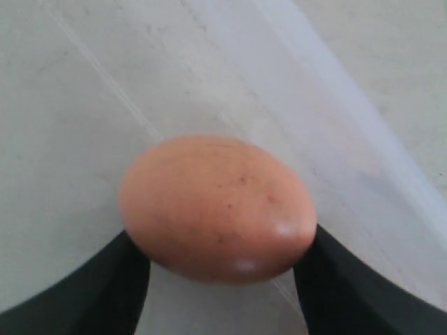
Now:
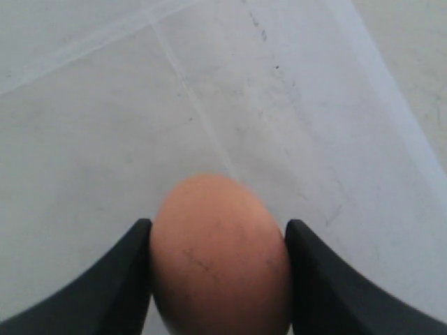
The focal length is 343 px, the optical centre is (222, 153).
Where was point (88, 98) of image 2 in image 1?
out of view
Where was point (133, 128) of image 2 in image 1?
[25, 50]
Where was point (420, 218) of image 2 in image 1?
[382, 88]
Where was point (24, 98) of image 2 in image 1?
out of view
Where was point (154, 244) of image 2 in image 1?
on the gripper
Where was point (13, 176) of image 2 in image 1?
out of view
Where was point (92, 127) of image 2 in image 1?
out of view
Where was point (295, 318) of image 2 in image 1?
on the gripper
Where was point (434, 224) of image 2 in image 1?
[398, 93]
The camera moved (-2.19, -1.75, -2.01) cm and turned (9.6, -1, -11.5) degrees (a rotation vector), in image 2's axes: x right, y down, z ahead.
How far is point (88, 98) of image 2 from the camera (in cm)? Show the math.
Match in image 1: out of view, so can't triangulate
Depth by eye ≈ 14.9 cm
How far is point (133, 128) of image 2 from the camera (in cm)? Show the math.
Match in image 1: (25, 50)
Lens distortion: small
Corrected for the turn = (25, 50) rotated by (-9.6, 1, 11.5) degrees = (59, 76)
Parallax in x = 59 − 133 = -74 px
Pixels from centre = 59 − 222 = -163 px
Depth = (focal length × move right − pixels from centre × move ahead) ÷ parallax = (343 × (-2.19) − (-163) × (-2.01)) ÷ (-74) = (-751.17 − 327.63) ÷ (-74) = -1078.8 ÷ (-74) = 14.6 cm
